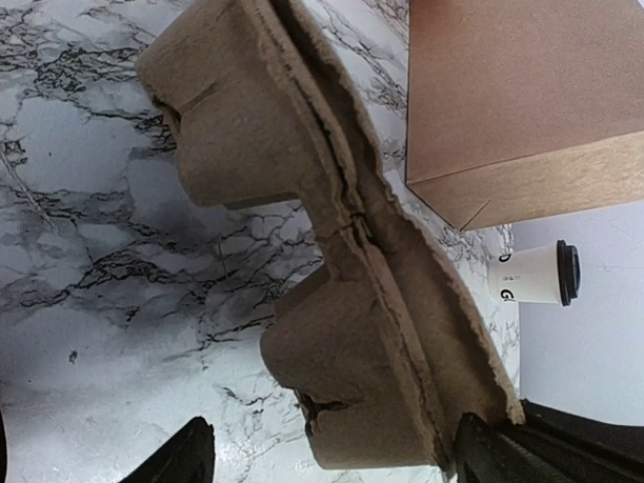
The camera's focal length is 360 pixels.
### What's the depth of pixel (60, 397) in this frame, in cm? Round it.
11cm

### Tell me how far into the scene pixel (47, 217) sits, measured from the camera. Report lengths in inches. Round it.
4in

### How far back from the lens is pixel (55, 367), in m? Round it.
0.11m

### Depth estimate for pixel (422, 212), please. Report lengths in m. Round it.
0.33m

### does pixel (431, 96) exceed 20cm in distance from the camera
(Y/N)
Y

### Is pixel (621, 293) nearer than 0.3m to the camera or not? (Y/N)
N

